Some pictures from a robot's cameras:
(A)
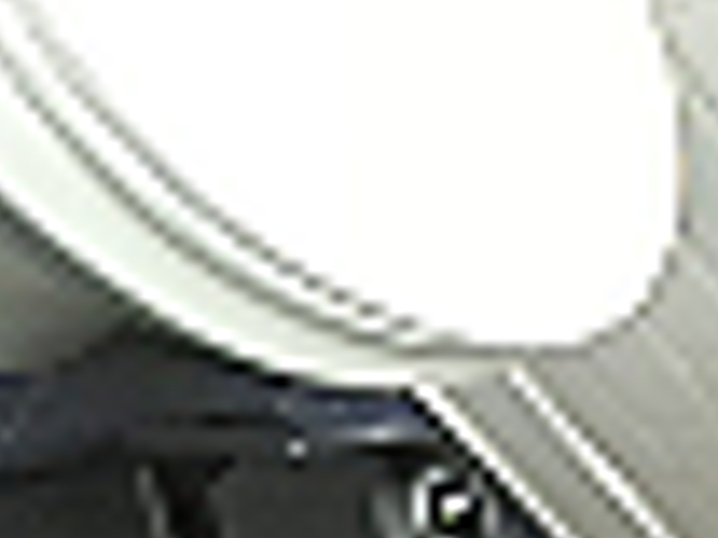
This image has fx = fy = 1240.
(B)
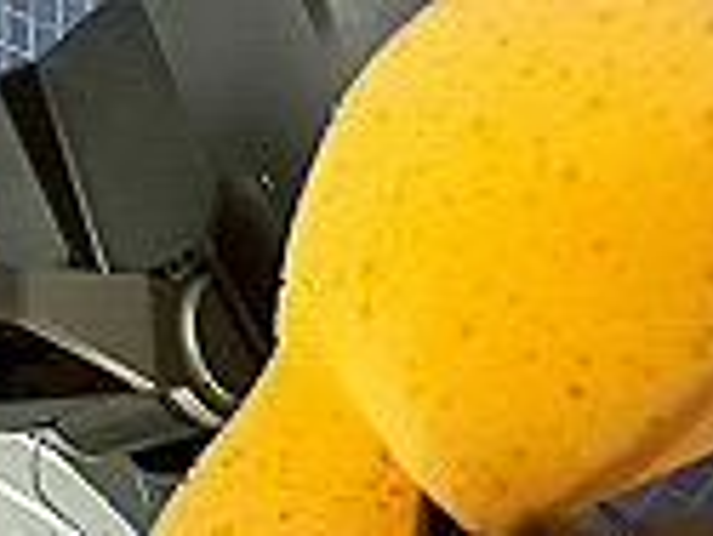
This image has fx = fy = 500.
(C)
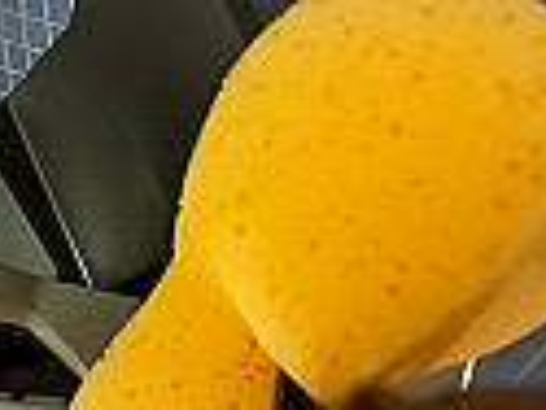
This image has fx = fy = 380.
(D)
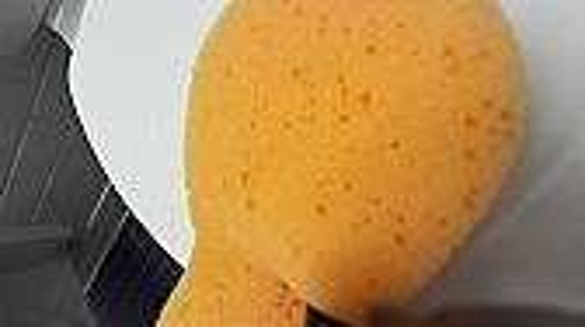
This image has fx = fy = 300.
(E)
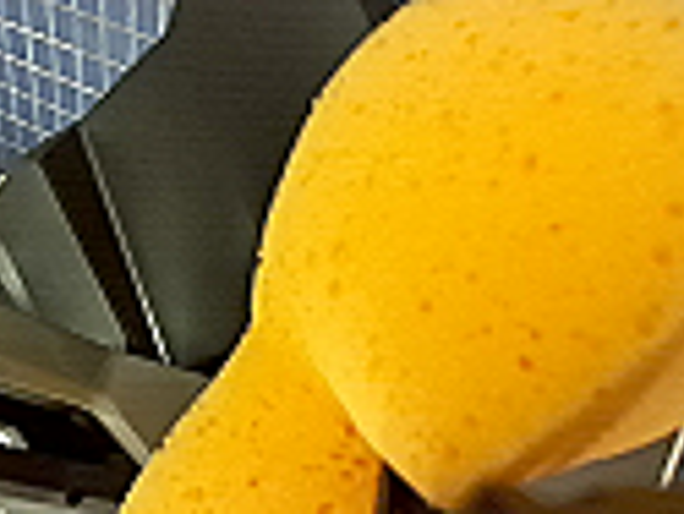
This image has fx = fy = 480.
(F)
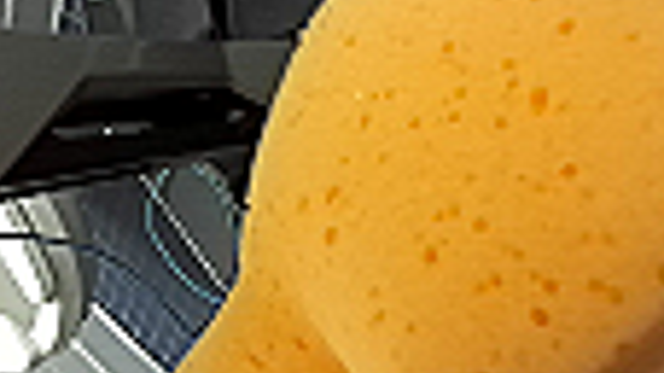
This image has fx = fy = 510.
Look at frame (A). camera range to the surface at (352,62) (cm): 60
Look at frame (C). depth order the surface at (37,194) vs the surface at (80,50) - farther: surface at (37,194)
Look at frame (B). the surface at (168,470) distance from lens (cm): 46
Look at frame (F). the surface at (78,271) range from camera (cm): 75
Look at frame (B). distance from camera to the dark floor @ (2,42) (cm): 79
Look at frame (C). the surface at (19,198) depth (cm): 39
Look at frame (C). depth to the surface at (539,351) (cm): 58
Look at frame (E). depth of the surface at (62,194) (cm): 40
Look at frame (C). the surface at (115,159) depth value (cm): 34
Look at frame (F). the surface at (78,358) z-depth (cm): 127
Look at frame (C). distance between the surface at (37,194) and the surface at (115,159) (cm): 13
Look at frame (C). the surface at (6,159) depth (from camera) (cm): 39
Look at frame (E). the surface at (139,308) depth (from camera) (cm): 42
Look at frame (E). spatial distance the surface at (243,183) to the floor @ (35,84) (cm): 67
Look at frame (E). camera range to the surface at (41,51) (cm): 72
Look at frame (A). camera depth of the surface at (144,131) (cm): 51
